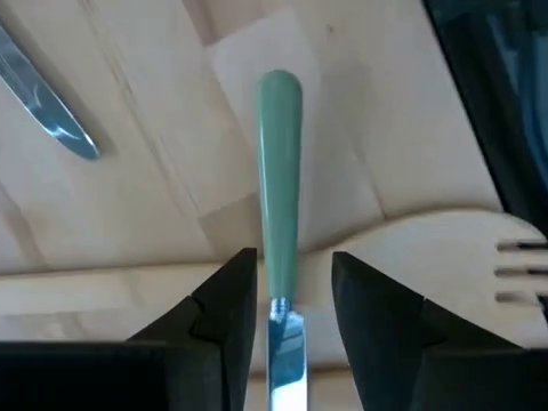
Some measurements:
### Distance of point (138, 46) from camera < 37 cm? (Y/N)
Y.

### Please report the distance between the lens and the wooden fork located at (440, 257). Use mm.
About 177 mm.

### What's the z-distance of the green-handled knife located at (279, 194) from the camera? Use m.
About 0.161 m.

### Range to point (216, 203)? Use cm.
About 18.1 cm.

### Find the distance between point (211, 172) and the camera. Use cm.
About 17.9 cm.

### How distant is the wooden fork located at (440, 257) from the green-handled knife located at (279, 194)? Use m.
About 0.083 m.

